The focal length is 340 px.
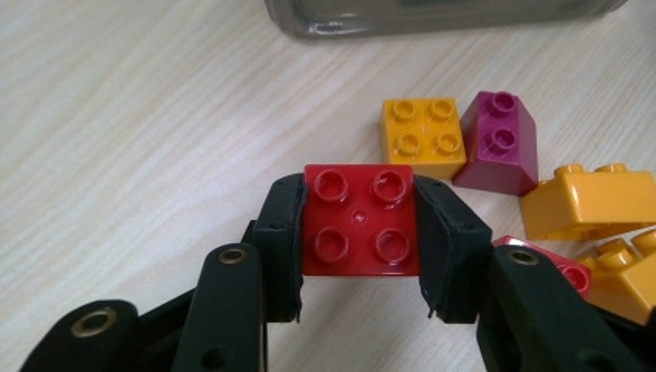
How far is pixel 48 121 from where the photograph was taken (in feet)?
0.557

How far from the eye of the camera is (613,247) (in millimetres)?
131

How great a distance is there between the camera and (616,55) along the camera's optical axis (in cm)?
17.8

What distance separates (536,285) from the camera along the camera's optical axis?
61mm

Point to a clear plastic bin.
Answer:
[432, 19]

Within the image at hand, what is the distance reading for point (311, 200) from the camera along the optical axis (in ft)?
0.339

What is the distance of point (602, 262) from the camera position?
11.7 cm

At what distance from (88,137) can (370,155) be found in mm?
140

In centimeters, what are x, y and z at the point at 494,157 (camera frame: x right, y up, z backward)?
(6.3, 1.1, -12.7)

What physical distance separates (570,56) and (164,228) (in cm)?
22.3

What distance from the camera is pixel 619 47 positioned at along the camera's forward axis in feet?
0.590

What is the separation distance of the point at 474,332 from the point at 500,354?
0.073 meters

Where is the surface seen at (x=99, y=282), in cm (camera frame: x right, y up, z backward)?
(-9.7, -4.1, -14.1)

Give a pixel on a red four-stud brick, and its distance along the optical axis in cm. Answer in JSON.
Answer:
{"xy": [359, 222], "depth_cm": 9.9}

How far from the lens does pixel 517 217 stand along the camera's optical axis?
14.8cm

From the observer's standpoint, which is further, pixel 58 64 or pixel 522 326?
pixel 58 64

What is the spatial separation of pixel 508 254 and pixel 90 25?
0.783 feet

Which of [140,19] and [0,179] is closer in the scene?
[0,179]

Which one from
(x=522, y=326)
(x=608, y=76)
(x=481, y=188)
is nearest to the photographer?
(x=522, y=326)
